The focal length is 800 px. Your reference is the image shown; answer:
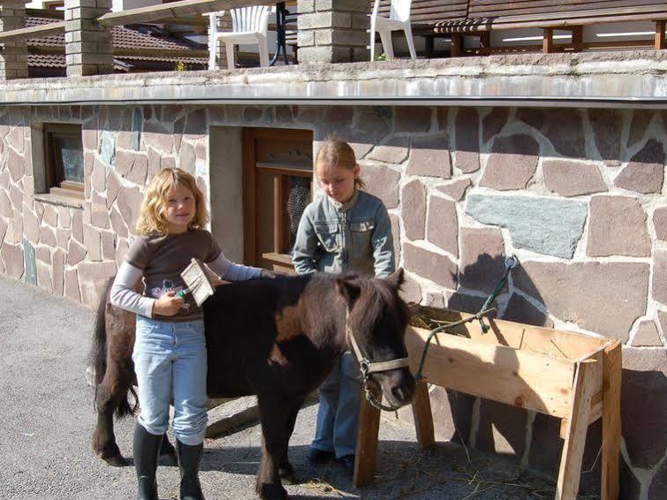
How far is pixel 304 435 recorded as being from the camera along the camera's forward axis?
5.12 m

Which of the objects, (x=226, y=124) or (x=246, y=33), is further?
(x=246, y=33)

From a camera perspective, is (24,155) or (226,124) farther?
(24,155)

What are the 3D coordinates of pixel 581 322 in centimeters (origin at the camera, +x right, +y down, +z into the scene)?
(129, 38, 420)

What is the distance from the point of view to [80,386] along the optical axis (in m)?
6.09

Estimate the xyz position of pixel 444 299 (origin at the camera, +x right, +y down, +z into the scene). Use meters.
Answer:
(0.67, 0.30, 4.85)

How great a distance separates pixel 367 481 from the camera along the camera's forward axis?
4449mm

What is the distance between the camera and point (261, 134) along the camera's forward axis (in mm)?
6316

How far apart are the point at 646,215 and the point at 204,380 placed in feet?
7.53

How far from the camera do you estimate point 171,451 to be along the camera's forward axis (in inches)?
186

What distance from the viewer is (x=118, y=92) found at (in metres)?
6.97

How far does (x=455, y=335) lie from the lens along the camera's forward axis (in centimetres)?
422

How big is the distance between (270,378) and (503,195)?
1629 mm

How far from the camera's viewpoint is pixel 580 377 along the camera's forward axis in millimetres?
3543

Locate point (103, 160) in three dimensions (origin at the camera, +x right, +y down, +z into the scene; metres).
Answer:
(-2.21, -0.86, 7.67)

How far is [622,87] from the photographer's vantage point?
3681mm

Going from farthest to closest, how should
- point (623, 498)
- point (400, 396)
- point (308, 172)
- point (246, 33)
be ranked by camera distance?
point (246, 33) > point (308, 172) > point (623, 498) > point (400, 396)

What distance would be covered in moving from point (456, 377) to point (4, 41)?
7440 mm

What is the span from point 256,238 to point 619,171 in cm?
334

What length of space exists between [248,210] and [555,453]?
322 cm

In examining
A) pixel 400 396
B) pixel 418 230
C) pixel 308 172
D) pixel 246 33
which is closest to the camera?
pixel 400 396

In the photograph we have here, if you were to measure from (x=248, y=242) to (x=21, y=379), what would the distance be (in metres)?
2.08

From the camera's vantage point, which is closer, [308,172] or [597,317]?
[597,317]
